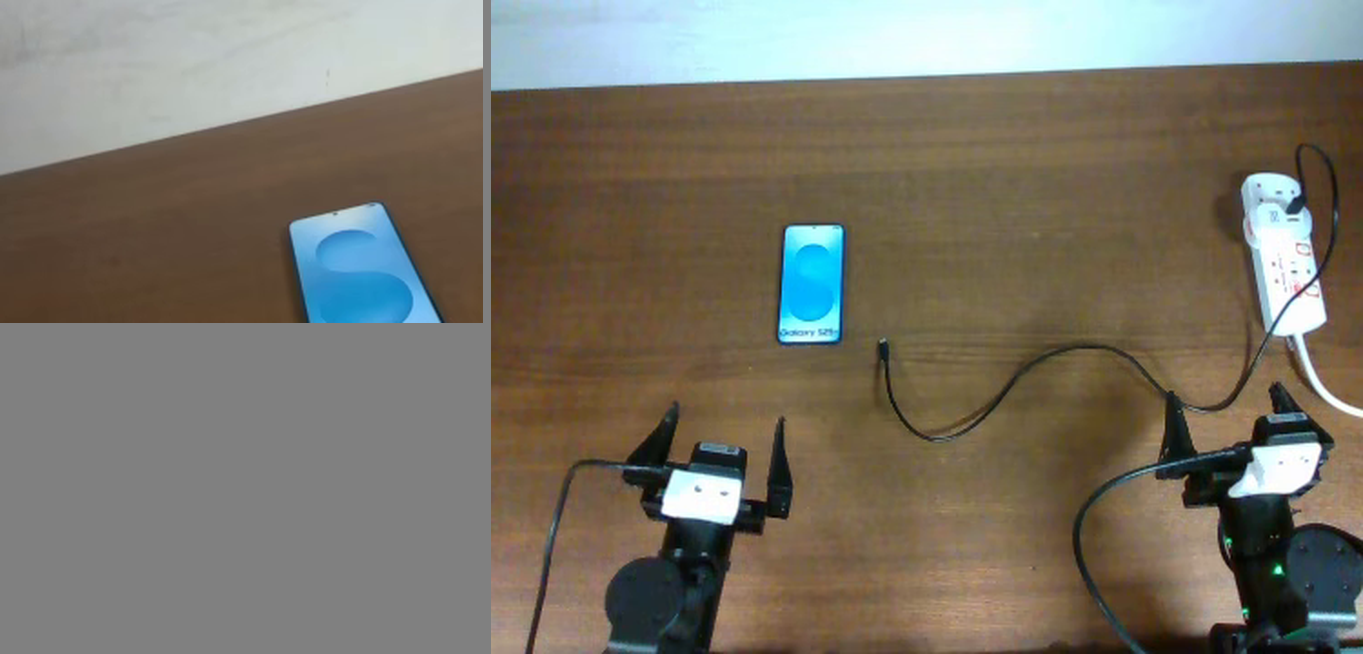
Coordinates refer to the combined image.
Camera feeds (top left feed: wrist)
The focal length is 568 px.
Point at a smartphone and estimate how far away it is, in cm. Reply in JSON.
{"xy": [372, 295], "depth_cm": 34.5}
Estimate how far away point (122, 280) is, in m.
0.417
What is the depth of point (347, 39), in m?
0.604
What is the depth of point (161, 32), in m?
0.571
